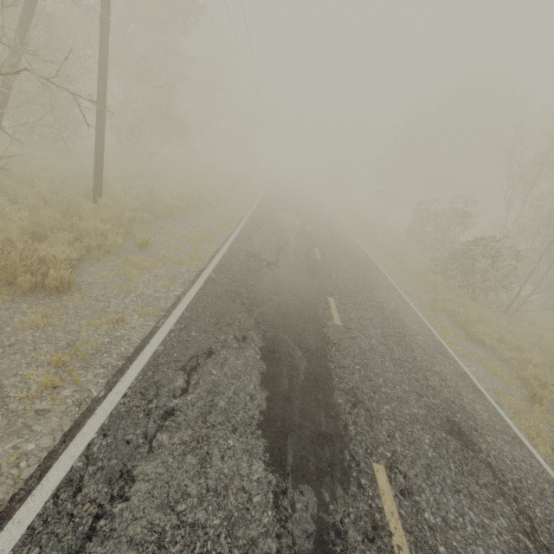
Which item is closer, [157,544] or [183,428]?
[157,544]

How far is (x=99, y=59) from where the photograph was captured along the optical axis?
8344 mm

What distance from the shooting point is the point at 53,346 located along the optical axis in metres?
4.18

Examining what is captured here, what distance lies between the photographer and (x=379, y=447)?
4031 millimetres

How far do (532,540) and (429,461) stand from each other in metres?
1.32

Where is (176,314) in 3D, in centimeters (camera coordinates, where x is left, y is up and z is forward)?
(201, -75, 552)

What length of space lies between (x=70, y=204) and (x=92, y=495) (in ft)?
26.0

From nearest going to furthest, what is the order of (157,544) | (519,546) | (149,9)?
(157,544)
(519,546)
(149,9)

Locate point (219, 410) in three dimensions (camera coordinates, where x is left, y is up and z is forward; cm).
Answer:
(79, -184, 382)

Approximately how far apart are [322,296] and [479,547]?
5.72 meters

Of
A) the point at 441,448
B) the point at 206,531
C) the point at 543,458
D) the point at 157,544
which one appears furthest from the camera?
the point at 543,458

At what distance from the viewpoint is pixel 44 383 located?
354 cm

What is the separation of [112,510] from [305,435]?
2.30m

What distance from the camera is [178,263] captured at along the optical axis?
7.85m

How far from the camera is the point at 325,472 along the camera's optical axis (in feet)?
11.4

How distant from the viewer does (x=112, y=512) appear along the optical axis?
257 cm

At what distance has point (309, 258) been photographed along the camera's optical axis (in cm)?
1123

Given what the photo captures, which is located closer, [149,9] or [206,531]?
[206,531]

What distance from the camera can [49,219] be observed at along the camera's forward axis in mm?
7438

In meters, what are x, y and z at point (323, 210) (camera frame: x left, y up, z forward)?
(-4.40, 6.30, 26.34)

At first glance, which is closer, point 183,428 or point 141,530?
point 141,530

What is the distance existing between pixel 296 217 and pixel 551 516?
16.4 metres
